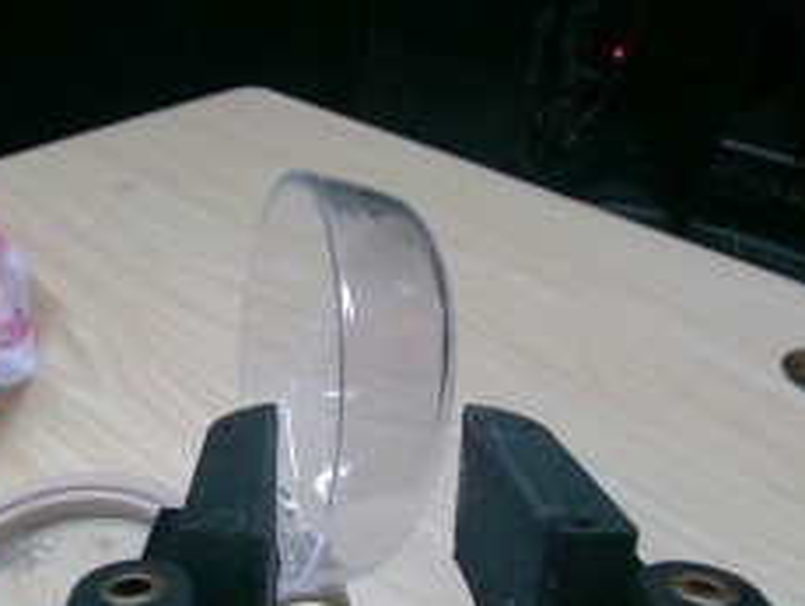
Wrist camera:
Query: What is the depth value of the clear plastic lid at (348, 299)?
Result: 11.2 cm.
